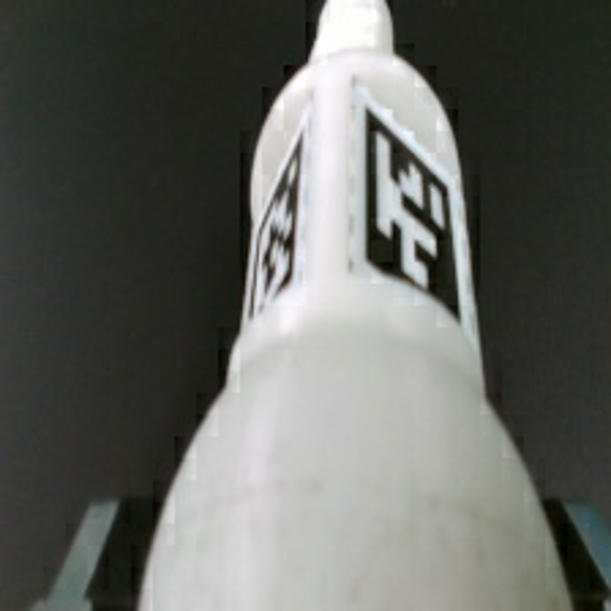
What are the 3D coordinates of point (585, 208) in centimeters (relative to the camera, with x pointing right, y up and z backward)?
(8.1, 1.5, -12.8)

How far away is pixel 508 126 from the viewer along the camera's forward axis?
5.32 inches

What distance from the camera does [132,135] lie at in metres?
0.13

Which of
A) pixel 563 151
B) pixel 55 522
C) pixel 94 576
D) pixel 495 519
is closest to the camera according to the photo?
pixel 495 519

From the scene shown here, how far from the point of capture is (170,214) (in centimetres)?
12.2

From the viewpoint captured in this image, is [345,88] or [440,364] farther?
[345,88]

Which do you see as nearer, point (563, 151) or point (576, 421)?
point (576, 421)

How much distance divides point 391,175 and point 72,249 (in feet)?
0.29

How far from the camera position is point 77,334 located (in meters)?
0.11

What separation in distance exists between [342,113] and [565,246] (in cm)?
8.5

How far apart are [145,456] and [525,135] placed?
0.12 m

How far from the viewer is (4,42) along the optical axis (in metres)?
0.14

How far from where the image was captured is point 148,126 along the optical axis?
130mm

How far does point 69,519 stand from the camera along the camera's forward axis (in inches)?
3.87

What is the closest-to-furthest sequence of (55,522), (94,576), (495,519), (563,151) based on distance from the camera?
(495,519)
(94,576)
(55,522)
(563,151)

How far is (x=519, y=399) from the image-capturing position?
111 mm

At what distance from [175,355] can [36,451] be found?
1.33 inches

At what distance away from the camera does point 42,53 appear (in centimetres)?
13.6

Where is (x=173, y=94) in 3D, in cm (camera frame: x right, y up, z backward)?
(-4.2, 3.6, -13.3)

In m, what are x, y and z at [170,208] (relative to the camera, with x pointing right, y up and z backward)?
(-0.039, 0.015, -0.122)

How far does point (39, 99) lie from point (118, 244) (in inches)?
1.62

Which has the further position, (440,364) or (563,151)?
(563,151)

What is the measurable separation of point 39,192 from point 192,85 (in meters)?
0.05
